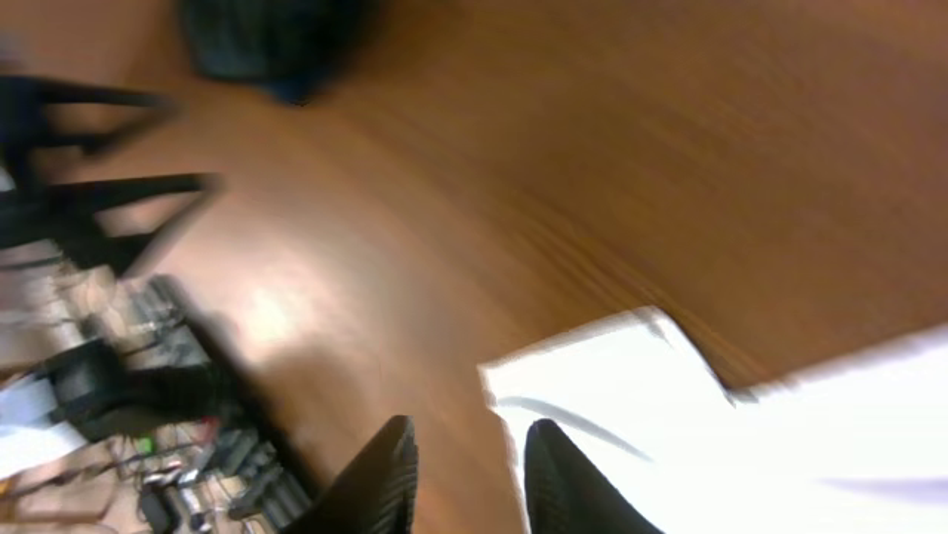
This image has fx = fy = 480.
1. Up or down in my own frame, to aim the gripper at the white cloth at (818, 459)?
Down.
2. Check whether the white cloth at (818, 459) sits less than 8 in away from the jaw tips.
Nope.
